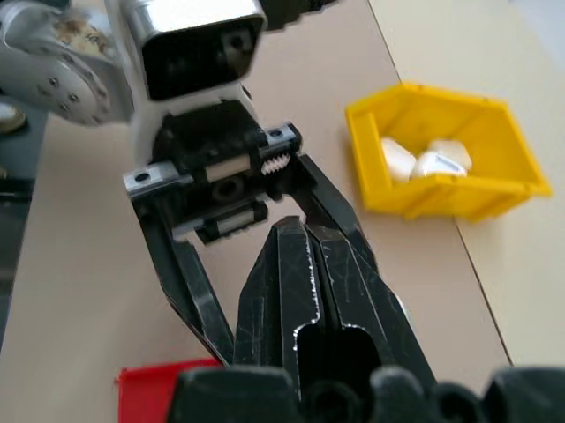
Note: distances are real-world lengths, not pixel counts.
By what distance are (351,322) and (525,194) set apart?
340mm

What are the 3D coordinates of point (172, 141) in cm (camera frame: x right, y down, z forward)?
(-3.9, -2.6, 12.9)

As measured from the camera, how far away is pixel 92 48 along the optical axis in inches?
7.37

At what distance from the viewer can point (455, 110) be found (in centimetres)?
36.3

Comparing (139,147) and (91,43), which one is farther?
(91,43)

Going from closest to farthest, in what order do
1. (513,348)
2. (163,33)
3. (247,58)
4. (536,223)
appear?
(163,33), (247,58), (513,348), (536,223)

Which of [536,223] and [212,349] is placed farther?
[536,223]

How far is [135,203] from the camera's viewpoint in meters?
0.125

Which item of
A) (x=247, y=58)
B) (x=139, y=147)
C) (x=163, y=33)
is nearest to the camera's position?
(x=163, y=33)

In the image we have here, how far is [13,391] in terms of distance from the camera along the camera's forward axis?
7.73 inches

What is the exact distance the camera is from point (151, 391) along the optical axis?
21.1 centimetres

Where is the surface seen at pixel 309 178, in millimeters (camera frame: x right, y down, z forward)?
(14, -14, 155)

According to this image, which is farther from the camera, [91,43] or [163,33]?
[91,43]

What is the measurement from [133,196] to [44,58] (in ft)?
0.417

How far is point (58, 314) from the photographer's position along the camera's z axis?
0.725ft

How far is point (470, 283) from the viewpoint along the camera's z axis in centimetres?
33.1

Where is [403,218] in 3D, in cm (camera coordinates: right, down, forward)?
(12.2, 0.8, 34.1)

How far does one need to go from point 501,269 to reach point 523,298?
0.033 meters

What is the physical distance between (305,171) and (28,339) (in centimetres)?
19.8

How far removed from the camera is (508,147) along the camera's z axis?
1.181ft

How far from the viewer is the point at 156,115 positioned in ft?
0.441

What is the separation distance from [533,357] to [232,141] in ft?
1.145

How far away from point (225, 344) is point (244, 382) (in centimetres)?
7.0
